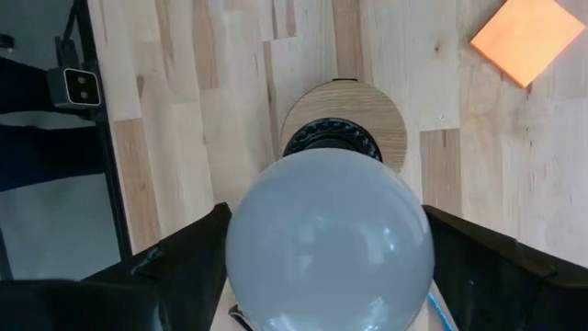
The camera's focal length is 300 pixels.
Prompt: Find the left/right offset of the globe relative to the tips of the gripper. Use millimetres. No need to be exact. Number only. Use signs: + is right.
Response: -3

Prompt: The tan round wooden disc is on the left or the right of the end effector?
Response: right

